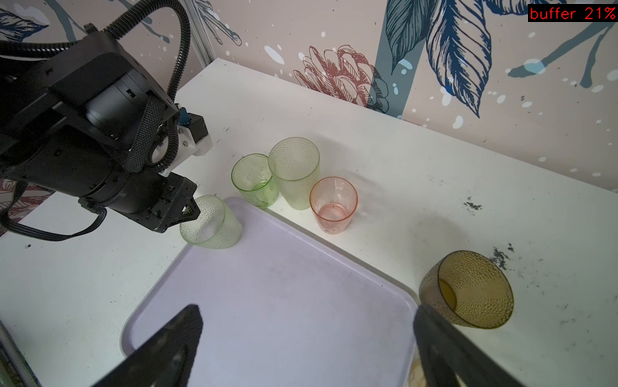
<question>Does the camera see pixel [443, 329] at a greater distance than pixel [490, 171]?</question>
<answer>nope</answer>
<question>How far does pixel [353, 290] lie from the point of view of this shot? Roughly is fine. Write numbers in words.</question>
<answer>thirty-four centimetres</answer>
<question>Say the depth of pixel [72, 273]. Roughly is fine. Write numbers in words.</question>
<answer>thirty-nine centimetres</answer>
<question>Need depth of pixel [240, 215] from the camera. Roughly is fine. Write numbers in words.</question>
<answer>forty-one centimetres</answer>
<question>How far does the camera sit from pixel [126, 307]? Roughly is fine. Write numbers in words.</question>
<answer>thirty-five centimetres</answer>
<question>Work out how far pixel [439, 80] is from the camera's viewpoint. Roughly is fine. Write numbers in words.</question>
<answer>forty-three centimetres</answer>
